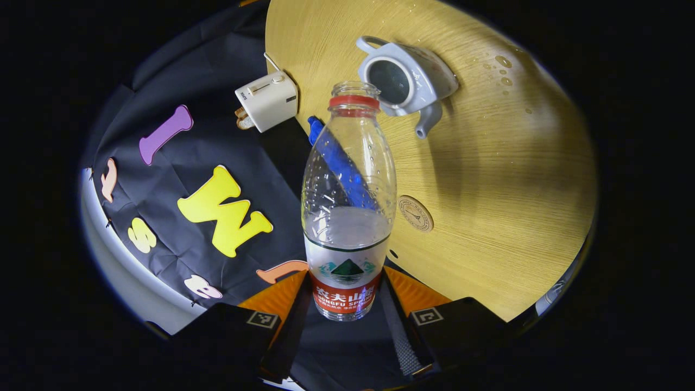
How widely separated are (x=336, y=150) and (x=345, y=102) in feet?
0.108

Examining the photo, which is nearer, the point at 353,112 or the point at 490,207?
the point at 353,112

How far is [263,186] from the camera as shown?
586 millimetres

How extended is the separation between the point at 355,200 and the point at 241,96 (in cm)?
45.2

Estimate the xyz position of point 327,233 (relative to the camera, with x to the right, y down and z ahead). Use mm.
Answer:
(-10, 21, 91)

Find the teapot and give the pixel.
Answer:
(408,81)

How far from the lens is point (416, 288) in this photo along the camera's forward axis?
0.094 m

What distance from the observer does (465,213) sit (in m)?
0.202

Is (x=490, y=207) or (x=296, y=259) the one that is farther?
(x=296, y=259)

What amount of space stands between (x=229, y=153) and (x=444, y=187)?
0.679 m

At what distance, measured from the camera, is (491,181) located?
5.38 inches

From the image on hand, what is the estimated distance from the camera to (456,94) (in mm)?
107

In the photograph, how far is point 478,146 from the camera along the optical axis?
0.421ft

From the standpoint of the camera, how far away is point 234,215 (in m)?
0.567

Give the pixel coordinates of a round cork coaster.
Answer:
(416, 213)

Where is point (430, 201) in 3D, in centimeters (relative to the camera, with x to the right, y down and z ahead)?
(13.6, 0.3, 25.5)

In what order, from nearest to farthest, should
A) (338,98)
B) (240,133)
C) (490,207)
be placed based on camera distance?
(338,98) < (490,207) < (240,133)

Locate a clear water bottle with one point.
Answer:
[347,216]

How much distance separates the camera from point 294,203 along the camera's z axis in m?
0.627

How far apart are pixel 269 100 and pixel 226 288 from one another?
3.083ft
